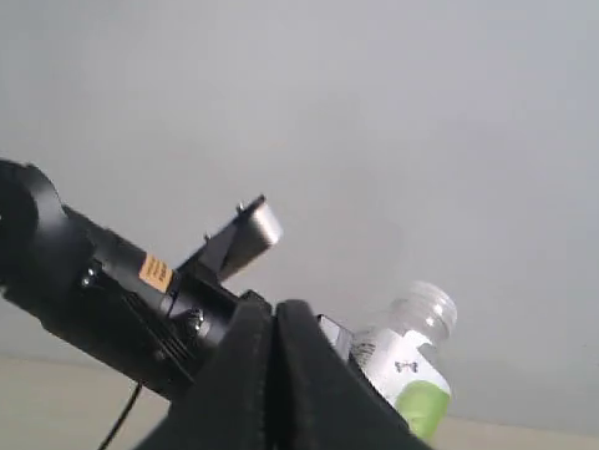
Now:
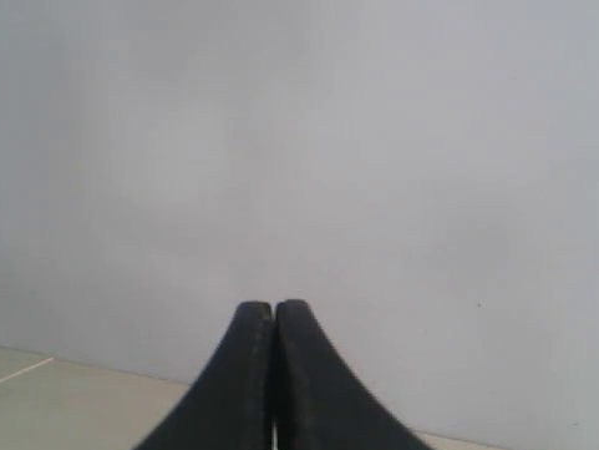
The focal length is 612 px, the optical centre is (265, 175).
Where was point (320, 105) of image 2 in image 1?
[143, 56]
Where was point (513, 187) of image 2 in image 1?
[341, 149]
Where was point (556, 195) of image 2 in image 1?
[380, 156]
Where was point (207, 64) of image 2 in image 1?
[7, 1]
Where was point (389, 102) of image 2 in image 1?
[217, 57]
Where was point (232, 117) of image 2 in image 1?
[42, 66]
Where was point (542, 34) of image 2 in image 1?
out of view
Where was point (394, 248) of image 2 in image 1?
[226, 210]
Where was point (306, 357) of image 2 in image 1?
on the gripper
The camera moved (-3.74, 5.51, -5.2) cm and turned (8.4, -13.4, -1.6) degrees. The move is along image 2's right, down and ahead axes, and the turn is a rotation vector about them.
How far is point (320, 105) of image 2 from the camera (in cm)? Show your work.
In image 1: (143, 56)
Lens distortion: small
Without the rotation = (143, 56) rotated by (-8.4, 13.4, 1.6) degrees = (291, 148)
Shift in y = 148 - 105 = 43 px
Pixels from centre = 148 - 175 = -27 px
Depth = (focal length × move down - pixels from centre × move ahead) / shift = (612 × 5.51 - (-27) × (-5.2)) / 43 = (3372.12 - 140.4) / 43 = 3231.72 / 43 = 75.2 cm
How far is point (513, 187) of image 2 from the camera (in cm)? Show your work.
In image 1: (341, 149)
Lens distortion: small
Without the rotation = (341, 149) rotated by (-8.4, 13.4, 1.6) degrees = (494, 245)
Shift in y = 245 - 187 = 58 px
Pixels from centre = 245 - 175 = 70 px
Depth = (focal length × move down - pixels from centre × move ahead) / shift = (612 × 5.51 - 70 × (-5.2)) / 58 = (3372.12 - (-364)) / 58 = 3736.12 / 58 = 64.4 cm
